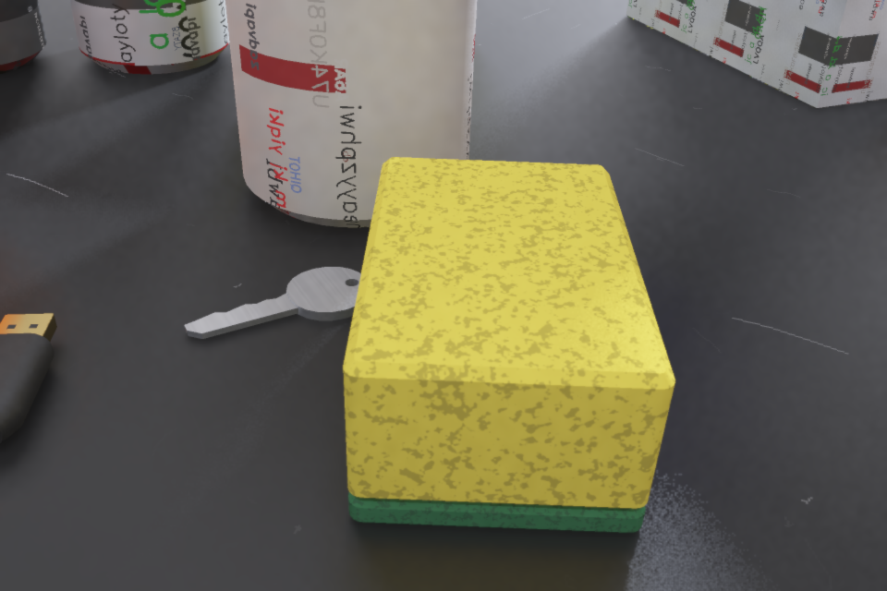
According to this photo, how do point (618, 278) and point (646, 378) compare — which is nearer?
point (646, 378)

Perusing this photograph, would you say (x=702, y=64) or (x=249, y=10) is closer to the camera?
(x=249, y=10)

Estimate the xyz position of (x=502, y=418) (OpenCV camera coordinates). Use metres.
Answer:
(0.011, 0.023, 0.158)

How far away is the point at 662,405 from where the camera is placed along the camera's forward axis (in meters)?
0.156

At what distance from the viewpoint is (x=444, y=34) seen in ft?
0.822

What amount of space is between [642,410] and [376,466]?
0.168 feet

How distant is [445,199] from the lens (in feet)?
0.684

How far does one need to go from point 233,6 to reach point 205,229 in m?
0.068

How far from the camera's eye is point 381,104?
0.822 ft

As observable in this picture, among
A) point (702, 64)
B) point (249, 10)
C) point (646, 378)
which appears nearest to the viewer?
point (646, 378)

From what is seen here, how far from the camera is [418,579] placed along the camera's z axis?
6.45 inches

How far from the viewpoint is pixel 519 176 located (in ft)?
0.722

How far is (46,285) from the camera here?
0.244 metres

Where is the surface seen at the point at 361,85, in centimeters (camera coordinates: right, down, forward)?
(-2.3, -6.0, 24.6)

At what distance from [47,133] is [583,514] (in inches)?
10.39

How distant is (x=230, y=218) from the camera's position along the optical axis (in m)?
0.280

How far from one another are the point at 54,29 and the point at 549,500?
393mm
